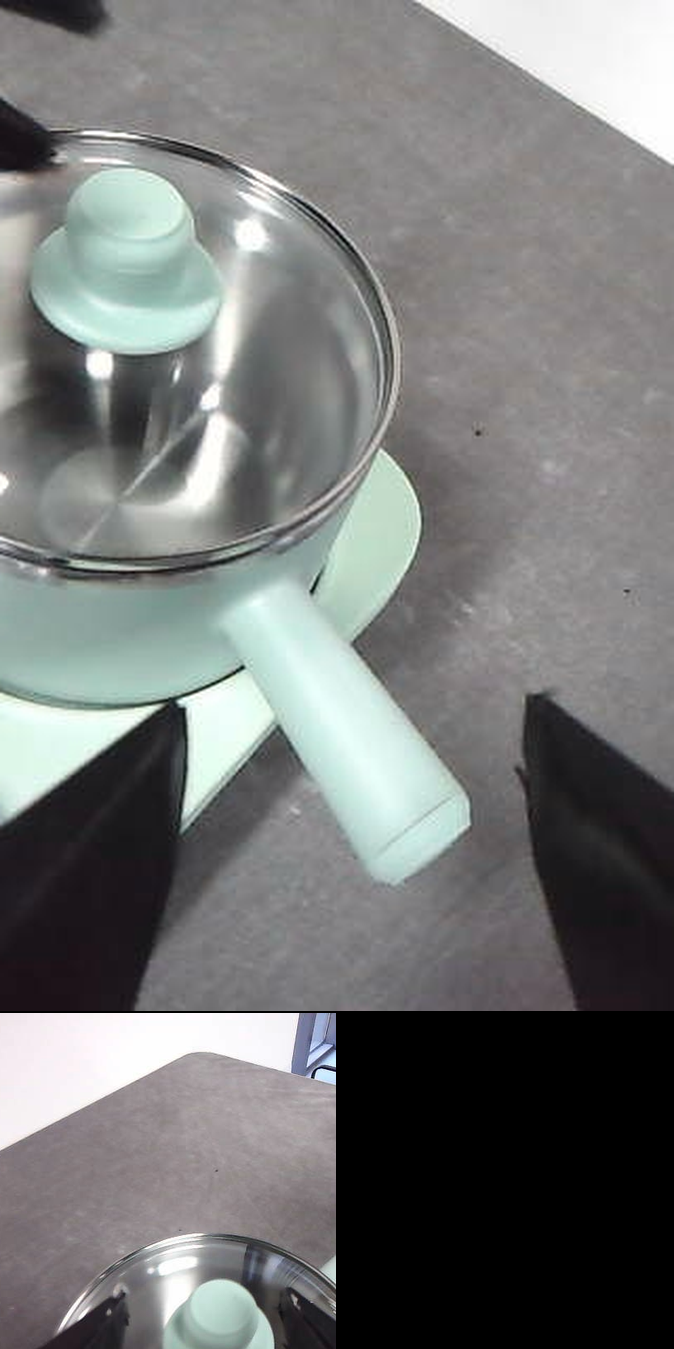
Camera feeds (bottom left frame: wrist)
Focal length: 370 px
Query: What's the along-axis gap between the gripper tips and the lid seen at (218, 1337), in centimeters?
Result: 1.6 centimeters
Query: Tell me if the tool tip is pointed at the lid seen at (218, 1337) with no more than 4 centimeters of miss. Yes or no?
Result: yes
